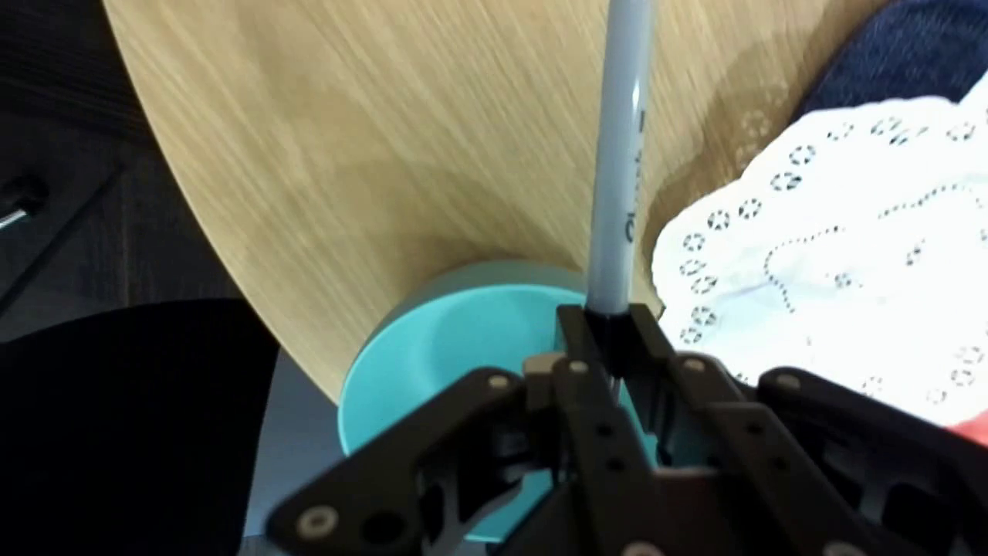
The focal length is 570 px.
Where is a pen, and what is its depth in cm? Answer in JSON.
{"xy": [618, 170], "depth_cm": 14.6}
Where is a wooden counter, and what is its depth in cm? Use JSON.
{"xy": [348, 116], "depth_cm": 25.3}
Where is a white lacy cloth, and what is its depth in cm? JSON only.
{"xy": [834, 262], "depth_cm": 28.2}
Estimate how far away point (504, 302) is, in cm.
28.5
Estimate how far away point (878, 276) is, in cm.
28.1
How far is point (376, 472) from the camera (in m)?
0.094
